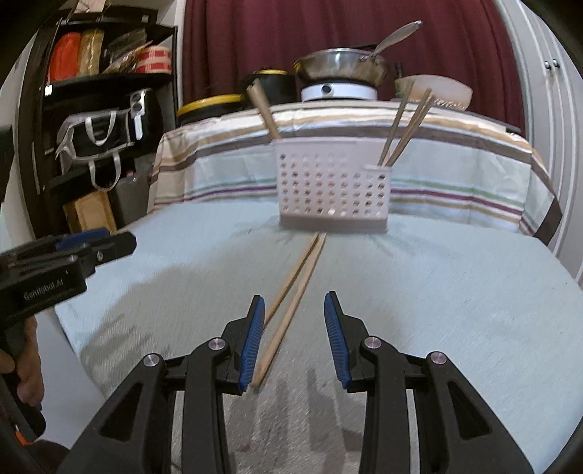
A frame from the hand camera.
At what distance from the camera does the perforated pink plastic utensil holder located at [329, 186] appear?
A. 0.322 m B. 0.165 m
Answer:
A.
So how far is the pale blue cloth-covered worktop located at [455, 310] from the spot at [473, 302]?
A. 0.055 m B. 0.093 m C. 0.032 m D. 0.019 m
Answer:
C.
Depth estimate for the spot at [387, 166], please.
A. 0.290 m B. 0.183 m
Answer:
A.
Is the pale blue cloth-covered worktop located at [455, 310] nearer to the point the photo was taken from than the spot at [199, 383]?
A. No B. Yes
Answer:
A.
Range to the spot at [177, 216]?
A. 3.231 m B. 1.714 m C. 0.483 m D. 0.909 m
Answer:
C.
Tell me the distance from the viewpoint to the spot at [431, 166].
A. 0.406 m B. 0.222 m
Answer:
A.
